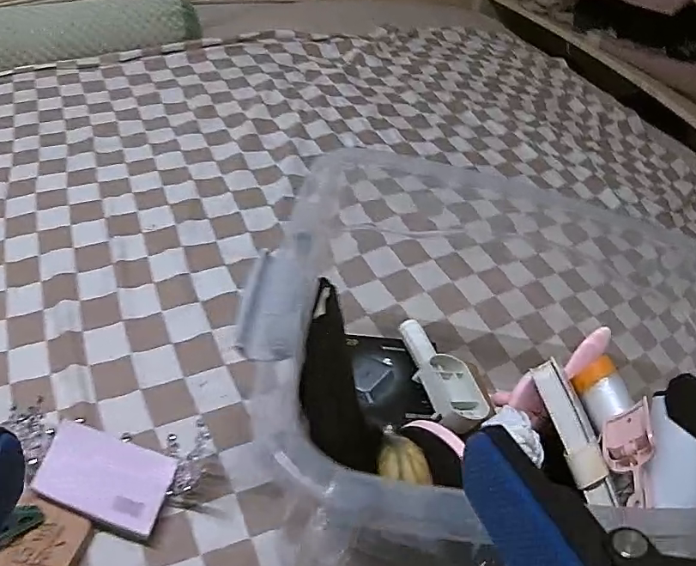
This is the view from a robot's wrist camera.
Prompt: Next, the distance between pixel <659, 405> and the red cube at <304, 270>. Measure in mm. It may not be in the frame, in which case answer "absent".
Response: absent

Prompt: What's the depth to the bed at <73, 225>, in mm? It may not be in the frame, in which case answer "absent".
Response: About 521 millimetres.

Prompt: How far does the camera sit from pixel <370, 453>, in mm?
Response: Close to 323 millimetres.

